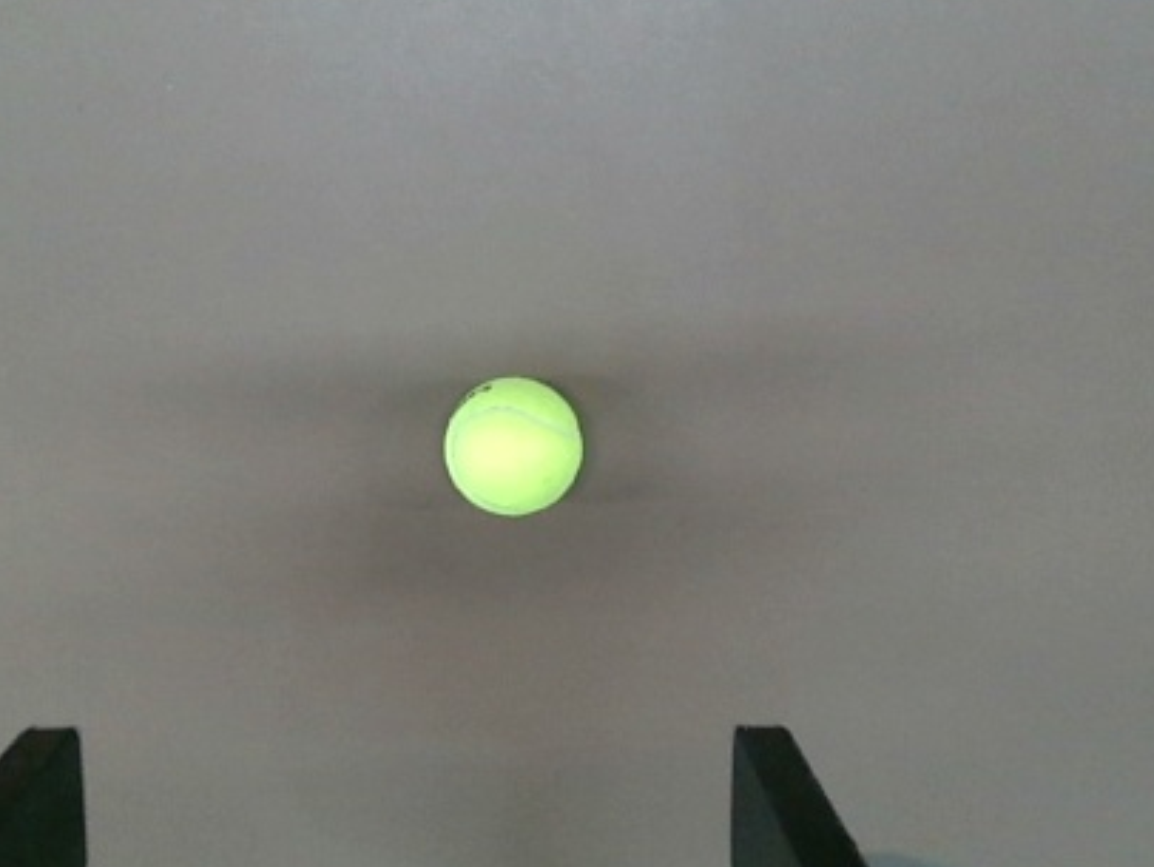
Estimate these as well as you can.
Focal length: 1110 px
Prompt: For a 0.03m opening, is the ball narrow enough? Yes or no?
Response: no

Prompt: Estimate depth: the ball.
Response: 0.503m

